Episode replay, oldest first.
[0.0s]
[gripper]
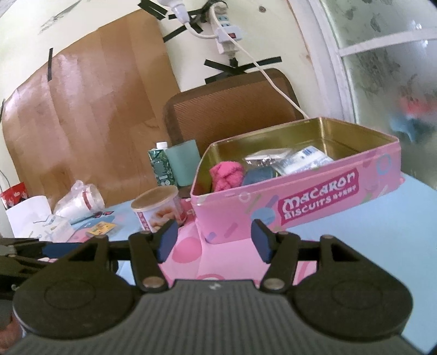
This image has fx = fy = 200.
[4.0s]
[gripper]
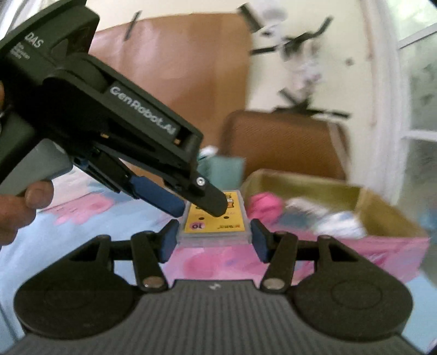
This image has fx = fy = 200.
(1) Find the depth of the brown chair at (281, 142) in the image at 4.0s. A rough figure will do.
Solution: Approx. 499 mm.
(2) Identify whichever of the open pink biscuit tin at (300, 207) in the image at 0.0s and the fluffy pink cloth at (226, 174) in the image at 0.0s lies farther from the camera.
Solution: The fluffy pink cloth.
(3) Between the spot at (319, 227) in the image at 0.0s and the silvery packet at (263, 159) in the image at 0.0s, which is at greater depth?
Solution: The silvery packet at (263, 159) in the image at 0.0s.
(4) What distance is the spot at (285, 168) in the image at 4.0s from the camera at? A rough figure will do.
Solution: Approx. 508 mm.
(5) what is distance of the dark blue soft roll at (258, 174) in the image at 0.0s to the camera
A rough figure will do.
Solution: Approx. 315 mm.
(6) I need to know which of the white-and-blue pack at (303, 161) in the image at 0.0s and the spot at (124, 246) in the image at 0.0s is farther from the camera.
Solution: The white-and-blue pack at (303, 161) in the image at 0.0s.
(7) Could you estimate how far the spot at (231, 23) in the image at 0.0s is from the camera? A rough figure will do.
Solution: Approx. 443 mm.
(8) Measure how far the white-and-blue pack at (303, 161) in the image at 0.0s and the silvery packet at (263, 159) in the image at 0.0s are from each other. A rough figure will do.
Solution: Approx. 72 mm.
